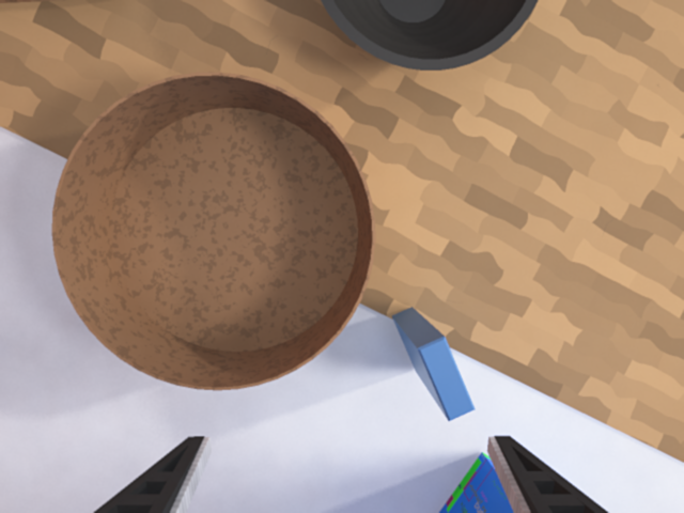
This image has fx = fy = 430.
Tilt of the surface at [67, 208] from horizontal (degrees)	89
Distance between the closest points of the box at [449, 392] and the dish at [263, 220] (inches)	1.0
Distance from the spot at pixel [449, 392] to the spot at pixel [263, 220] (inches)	4.3
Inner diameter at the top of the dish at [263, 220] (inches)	4.6
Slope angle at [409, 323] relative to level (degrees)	90
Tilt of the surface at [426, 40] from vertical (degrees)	46
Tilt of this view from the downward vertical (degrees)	6
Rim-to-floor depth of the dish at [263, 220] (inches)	1.6
